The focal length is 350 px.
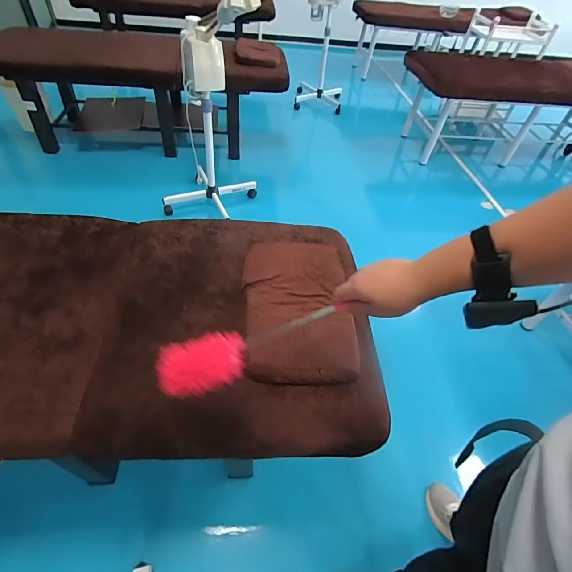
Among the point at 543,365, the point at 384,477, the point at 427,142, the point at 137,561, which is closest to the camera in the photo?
the point at 137,561

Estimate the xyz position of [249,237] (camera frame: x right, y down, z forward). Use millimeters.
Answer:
(-110, -147, 1038)

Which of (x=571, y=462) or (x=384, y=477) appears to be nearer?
(x=571, y=462)

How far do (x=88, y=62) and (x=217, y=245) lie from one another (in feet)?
5.214

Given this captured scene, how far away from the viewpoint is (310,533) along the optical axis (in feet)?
3.540

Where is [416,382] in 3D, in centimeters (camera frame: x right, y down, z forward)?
(56.9, 41.9, 154.6)

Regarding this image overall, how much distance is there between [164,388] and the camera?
555 mm

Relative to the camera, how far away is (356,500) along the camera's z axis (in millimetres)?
1169

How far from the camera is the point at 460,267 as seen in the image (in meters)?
0.403

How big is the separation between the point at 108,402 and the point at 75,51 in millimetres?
1989

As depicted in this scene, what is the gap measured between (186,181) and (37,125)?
2.980ft

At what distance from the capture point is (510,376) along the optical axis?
1.496 metres

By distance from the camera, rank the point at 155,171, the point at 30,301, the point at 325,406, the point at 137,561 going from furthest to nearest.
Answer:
the point at 155,171 → the point at 137,561 → the point at 30,301 → the point at 325,406

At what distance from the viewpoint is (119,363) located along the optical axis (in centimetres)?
75.0

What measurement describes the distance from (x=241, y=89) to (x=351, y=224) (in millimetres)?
1179

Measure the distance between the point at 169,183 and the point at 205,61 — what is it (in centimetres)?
78.5

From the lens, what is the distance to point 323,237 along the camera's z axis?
1.093m

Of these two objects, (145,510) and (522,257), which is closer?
(522,257)

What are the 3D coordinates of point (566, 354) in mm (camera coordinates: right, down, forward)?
(1153, 279, 1459)

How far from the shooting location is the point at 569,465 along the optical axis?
27.5cm

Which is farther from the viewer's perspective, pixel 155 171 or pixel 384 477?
pixel 155 171

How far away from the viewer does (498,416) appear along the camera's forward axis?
4.826 ft

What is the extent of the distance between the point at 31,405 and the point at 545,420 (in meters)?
1.720
